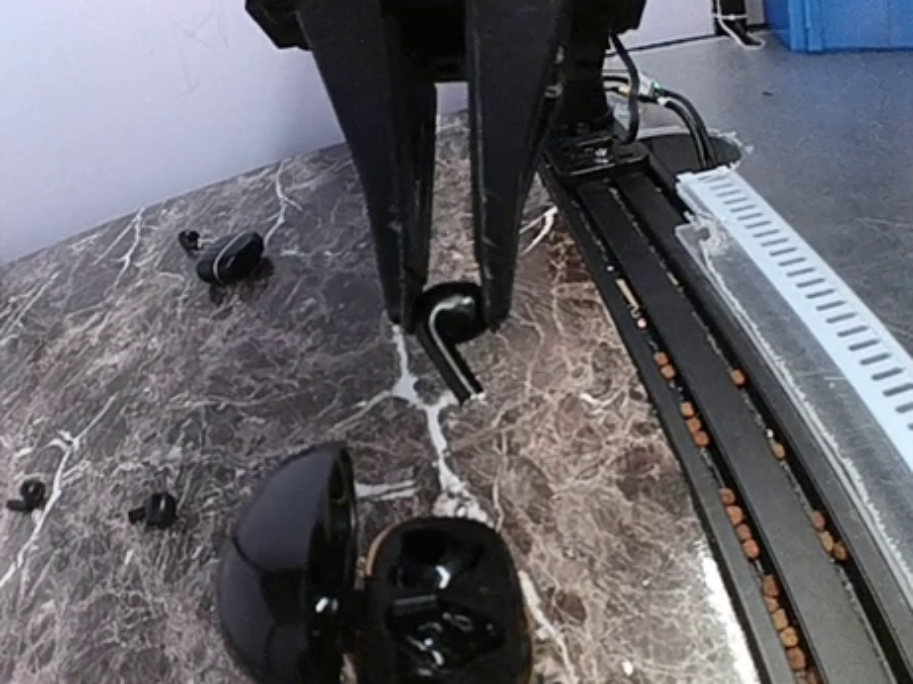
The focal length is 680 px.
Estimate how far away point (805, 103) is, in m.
0.490
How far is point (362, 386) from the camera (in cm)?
35.5
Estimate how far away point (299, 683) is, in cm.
7.7
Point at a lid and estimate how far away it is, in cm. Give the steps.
Position in the image: (289, 552)
Edge pixels: (222, 563), (352, 580)
Size in pixels = √((352 − 222)² + (580 − 563)²) = 131 px
Real size ≈ 1.8 cm
Depth = focal length × real size ÷ size in pixels = 680 × 1.8 ÷ 131 = 9.3 cm
